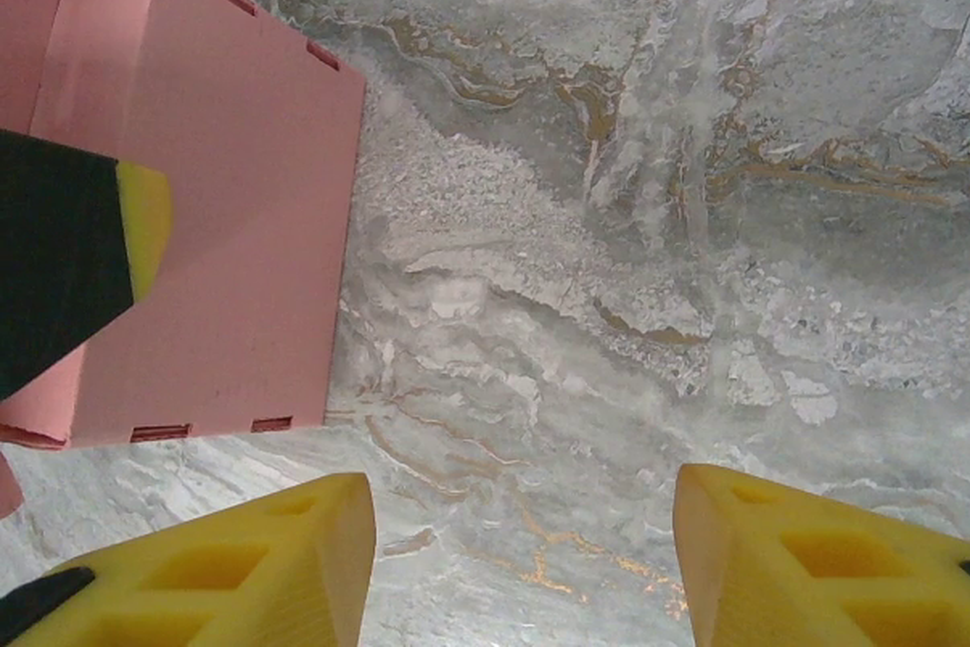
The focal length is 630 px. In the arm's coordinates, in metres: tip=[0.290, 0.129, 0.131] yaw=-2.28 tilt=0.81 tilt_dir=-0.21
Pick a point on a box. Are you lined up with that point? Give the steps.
Box: at (211, 197)
Where the gripper would land if lowered straight down: (691, 453)
Offset right in the image ≈ -0.133 m
Offset up in the image ≈ 0.085 m
Image right, in the arm's axes = (cos(yaw), sin(yaw)) = (cos(-2.28), sin(-2.28)) = (-0.651, -0.759)
Image up, in the arm's axes = (-sin(yaw), cos(yaw)) = (0.759, -0.651)
Move = offset right · image right + offset up · image up = -0.133 · (-0.651, -0.759) + 0.085 · (0.759, -0.651) = (0.151, 0.046) m
New position = tip + move = (0.290, 0.129) + (0.151, 0.046) = (0.441, 0.175) m
Length of the move = √(0.151² + 0.046²) = 0.158 m
Lined up (within 0.02 m)? 0.158 ≥ 0.02, so no
